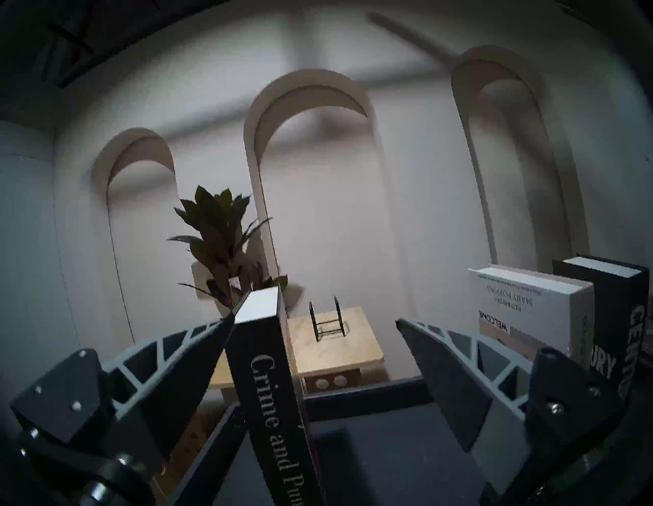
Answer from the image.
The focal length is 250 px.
**Question:** As seen in the photo, which lies farther from the camera: the spot at 489,45 or the spot at 372,339?
**Answer:** The spot at 489,45

**Question:** Please report the distance between the lens and the spot at 331,188. Measure in feet.
**Answer:** 5.2 ft

**Question:** What depth does the camera see the spot at 438,296 at, in feet?
**Answer:** 4.5 ft

**Question:** Is it the case that the spot at 316,163 is closer to the camera than the spot at 208,212? Return a boolean.
**Answer:** False

**Question:** So how far away from us is the spot at 154,98 in this picture, in feet?
**Answer:** 4.8 ft

**Question:** How far is the spot at 438,296 away from the spot at 372,339, in feet?
**Answer:** 2.3 ft

